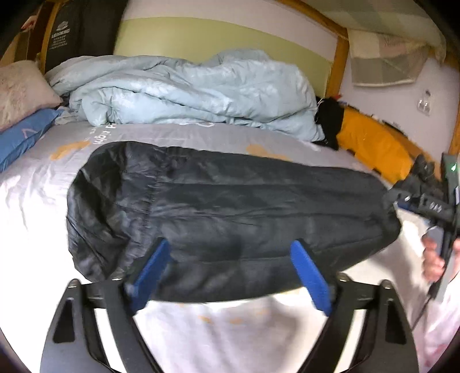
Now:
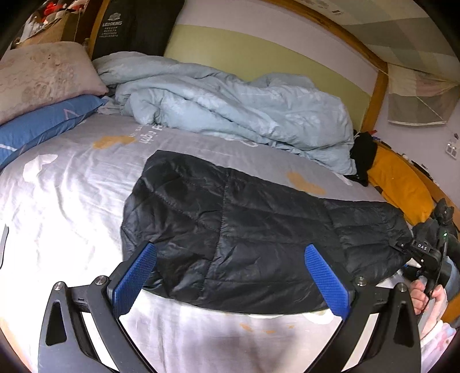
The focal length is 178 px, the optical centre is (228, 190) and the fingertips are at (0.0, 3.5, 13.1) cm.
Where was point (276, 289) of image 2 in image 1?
[218, 270]
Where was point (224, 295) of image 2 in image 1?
[162, 282]
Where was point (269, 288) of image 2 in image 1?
[209, 269]
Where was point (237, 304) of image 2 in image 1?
[180, 292]
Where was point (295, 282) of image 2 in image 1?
[244, 259]
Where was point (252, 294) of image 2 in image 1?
[190, 278]
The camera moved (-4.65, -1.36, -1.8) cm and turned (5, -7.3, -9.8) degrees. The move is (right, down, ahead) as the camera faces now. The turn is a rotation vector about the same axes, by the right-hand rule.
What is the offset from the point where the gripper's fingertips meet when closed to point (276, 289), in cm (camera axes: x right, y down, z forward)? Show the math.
Same point in image 1: (218, 270)
Lens distortion: too large to triangulate
Depth by eye: about 15.2 cm
Right of the camera: about 4.7 cm
Down from the camera: about 9.8 cm
Offset = (right, down, depth) - fingertips = (4.7, 9.8, 15.2) - (0.0, 3.5, 13.1) = (4.7, 6.3, 2.1) cm
Would the fingertips close on that exact spot? no
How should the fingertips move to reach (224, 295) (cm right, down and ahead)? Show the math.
Same point in image 1: (162, 282)
Lens distortion: too large to triangulate
Depth by eye: about 14.2 cm
Right of the camera: about -0.4 cm
Down from the camera: about 9.6 cm
Offset = (right, down, depth) - fingertips = (-0.4, 9.6, 14.2) - (0.0, 3.5, 13.1) = (-0.4, 6.1, 1.1) cm
Would the fingertips close on that exact spot? no
